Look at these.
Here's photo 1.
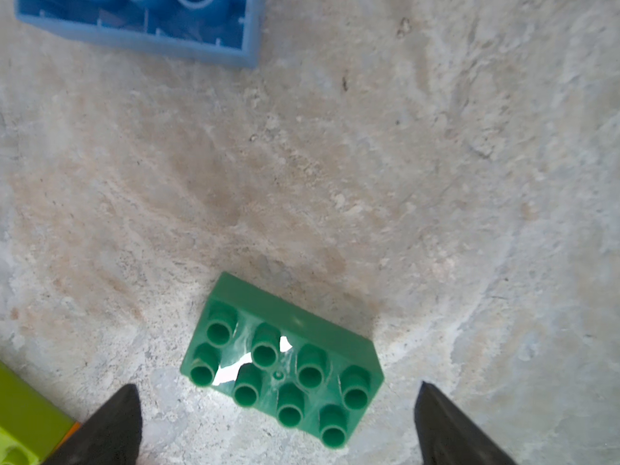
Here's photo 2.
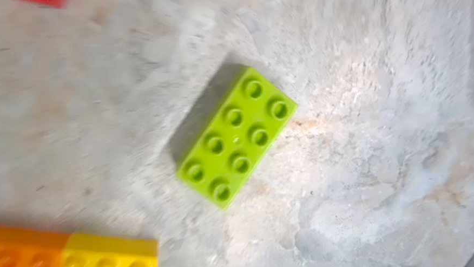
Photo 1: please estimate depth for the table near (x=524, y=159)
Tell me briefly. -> The table near (x=524, y=159) appears at a camera distance of 4.1 inches.
